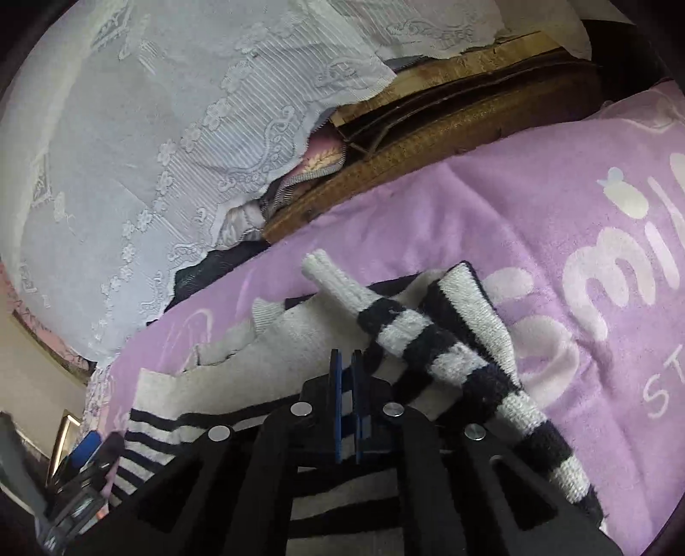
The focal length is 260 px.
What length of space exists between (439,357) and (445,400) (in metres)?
0.024

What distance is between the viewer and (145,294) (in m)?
0.521

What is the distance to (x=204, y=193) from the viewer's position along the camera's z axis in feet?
1.270

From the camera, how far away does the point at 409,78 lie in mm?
282

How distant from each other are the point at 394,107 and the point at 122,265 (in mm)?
648

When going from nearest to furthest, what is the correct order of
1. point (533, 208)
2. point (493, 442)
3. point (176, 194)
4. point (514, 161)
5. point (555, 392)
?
point (493, 442) → point (555, 392) → point (533, 208) → point (514, 161) → point (176, 194)

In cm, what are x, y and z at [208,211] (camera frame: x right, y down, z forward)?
(-24.1, -14.0, 41.1)

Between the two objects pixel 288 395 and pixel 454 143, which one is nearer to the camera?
pixel 288 395

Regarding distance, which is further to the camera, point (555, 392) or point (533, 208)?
point (533, 208)

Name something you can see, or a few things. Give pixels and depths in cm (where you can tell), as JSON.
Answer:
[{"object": "striped sleeve", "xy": [446, 354], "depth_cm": 9.6}, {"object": "sweater", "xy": [273, 341]}]

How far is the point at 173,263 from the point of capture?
486 mm

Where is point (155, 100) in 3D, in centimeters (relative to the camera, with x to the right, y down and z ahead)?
(-30.6, -30.7, 25.9)

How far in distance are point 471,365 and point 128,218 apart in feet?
2.004

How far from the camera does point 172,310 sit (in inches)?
18.99

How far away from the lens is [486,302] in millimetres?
101

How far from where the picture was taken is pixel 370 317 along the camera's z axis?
11.6 centimetres

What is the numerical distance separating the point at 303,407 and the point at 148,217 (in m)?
0.534

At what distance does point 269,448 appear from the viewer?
6.2cm
